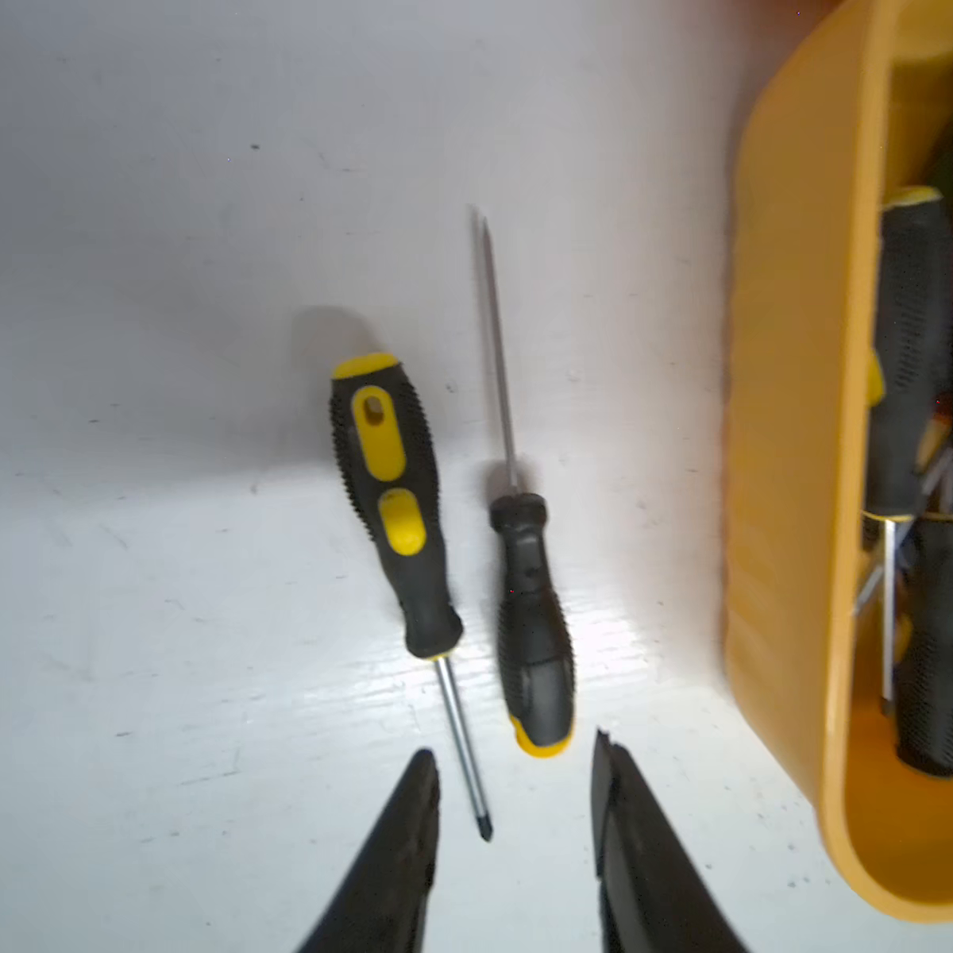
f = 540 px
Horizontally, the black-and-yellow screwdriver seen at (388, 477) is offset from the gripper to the left.
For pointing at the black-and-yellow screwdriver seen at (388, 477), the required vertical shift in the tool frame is up.
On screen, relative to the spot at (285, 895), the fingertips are higher.
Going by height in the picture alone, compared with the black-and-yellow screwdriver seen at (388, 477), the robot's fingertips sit lower.
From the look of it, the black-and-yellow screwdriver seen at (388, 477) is 0.136 meters from the camera.
